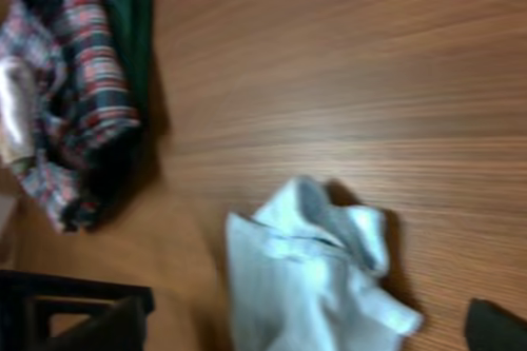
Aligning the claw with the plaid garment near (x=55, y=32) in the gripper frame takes 0.278 m left and 0.073 m up.
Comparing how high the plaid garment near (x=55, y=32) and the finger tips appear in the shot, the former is higher.
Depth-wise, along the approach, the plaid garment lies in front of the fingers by 0.325 m.
